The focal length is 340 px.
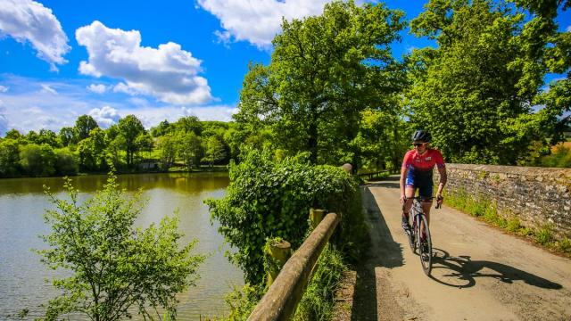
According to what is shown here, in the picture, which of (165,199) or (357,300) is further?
(165,199)

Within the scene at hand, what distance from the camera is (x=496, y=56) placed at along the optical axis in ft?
58.9

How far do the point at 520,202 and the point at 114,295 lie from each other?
12.0 m

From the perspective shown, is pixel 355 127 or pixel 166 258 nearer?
pixel 166 258

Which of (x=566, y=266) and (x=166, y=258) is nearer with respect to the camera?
(x=566, y=266)

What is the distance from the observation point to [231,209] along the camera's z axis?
21.5 ft

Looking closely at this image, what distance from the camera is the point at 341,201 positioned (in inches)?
251

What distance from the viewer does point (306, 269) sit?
3311 mm

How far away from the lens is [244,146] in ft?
23.6

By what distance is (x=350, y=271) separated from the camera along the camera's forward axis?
564 centimetres

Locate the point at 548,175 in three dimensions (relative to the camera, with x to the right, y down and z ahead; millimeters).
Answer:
(5937, 333, 7602)

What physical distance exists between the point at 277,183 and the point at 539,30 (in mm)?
12969

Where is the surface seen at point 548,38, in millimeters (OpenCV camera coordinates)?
(9982, -4627, 12781)

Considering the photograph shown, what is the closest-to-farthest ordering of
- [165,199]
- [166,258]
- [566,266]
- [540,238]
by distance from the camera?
[566,266], [540,238], [166,258], [165,199]

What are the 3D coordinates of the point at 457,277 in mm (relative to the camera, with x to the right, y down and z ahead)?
(2690, 1838, 5270)

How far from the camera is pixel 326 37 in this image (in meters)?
21.3

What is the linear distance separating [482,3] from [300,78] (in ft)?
46.9

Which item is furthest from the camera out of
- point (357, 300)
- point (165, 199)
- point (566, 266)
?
point (165, 199)

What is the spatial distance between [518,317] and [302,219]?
3.43m

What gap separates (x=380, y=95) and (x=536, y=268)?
18.8 metres

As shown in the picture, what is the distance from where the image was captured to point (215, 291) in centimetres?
1262

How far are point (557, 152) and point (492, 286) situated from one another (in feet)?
106

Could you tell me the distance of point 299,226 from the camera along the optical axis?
6289mm
